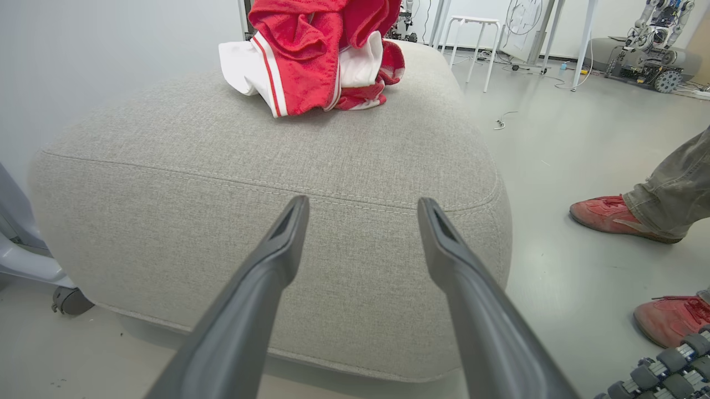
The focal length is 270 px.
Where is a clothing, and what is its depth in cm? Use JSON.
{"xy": [317, 61], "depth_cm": 27.0}
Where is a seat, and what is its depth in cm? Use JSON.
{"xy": [249, 166], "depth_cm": 24.0}
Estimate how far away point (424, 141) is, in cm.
26.9
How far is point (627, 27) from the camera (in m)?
2.334
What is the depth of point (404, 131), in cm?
27.8
